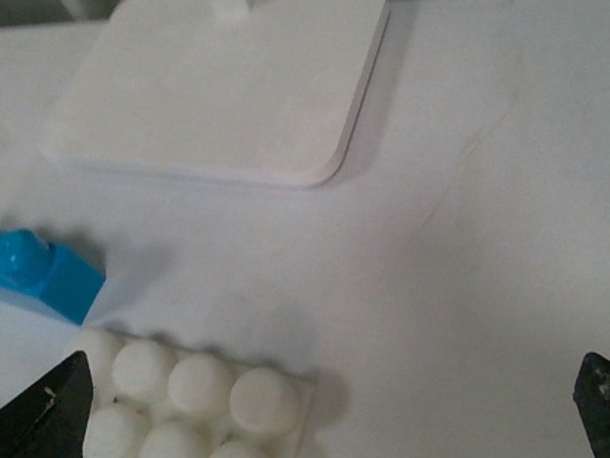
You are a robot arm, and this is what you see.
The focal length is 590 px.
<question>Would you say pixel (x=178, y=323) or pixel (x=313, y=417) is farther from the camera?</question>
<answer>I think pixel (x=178, y=323).</answer>
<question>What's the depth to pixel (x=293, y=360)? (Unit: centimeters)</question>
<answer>It's 28.0 cm away.</answer>
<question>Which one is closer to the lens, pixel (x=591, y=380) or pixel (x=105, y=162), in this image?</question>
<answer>Pixel (x=591, y=380).</answer>
